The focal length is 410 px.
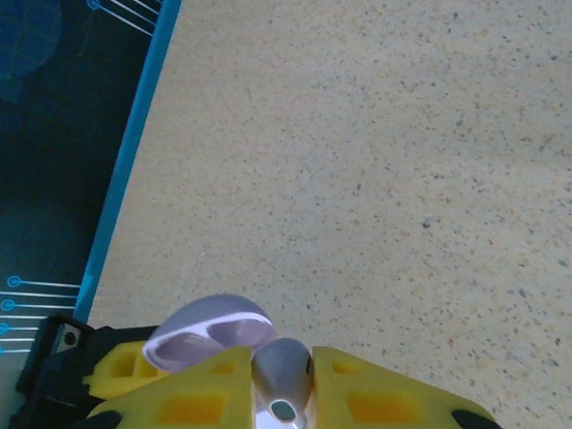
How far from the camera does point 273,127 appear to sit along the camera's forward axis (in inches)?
15.92

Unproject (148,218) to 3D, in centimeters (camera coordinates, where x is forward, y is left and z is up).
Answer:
(53.3, 18.3, -0.6)

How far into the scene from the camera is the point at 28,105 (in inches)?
22.08

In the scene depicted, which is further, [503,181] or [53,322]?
[503,181]

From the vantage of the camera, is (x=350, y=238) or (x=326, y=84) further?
(x=326, y=84)

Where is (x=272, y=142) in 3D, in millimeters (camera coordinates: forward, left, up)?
(401, 13, 71)

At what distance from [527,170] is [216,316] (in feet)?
0.700

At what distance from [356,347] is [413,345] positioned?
1.73 inches

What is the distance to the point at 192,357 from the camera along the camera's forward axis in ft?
0.447

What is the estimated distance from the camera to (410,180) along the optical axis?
0.967 feet

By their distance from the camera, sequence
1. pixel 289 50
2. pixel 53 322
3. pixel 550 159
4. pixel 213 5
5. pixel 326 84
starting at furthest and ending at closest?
pixel 213 5
pixel 289 50
pixel 326 84
pixel 550 159
pixel 53 322

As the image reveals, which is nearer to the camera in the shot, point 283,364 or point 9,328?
point 283,364

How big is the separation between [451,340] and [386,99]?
0.607 feet

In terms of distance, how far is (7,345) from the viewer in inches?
23.65

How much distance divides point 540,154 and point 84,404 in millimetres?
269

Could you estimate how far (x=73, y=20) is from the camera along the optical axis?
22.79 inches

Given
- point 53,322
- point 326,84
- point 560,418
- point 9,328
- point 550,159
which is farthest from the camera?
point 9,328

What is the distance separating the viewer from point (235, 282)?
0.396 meters

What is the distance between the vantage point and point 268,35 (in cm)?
43.9

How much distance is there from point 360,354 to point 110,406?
25.2 cm

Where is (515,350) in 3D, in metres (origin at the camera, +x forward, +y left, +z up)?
(0.230, -0.130, -0.078)

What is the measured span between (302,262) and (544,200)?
181 mm

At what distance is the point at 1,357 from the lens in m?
0.598
